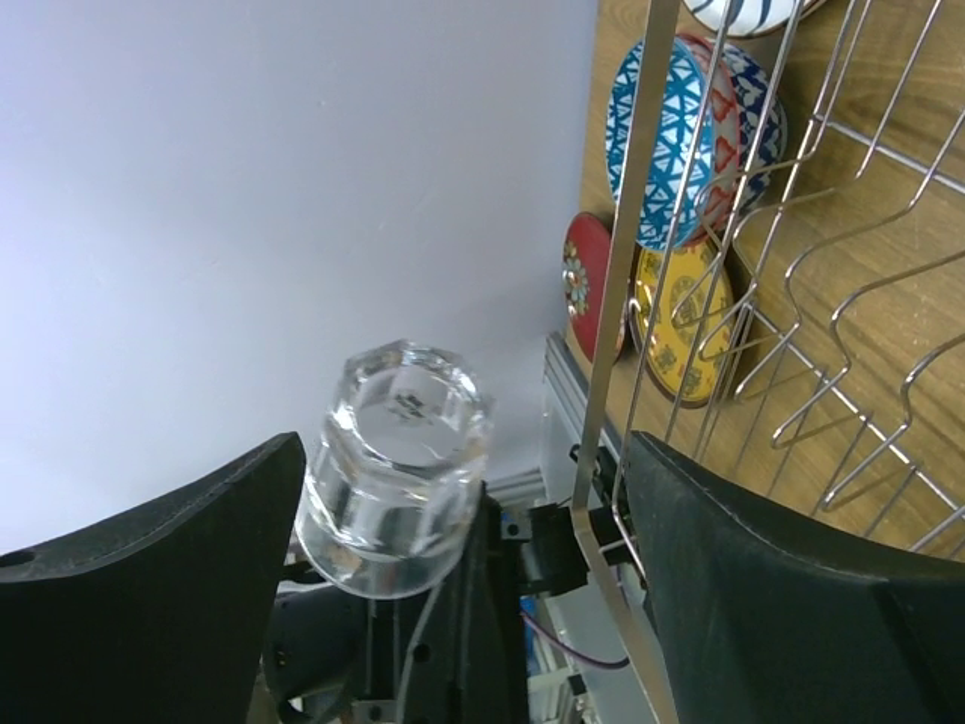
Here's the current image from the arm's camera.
How much more must the gripper move forward for its fingers to be level with the dish rack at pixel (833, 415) (centimeters)?
approx. 11.1 cm
What is the lateral distance, with direction, from the gripper tips to the dish rack (centimeters)?
right by 20.5 cm
How deep is the blue patterned bowl at pixel (748, 76) relative to the fingertips, in the gripper's pointing direction (centimeters)?
approx. 21.9 cm
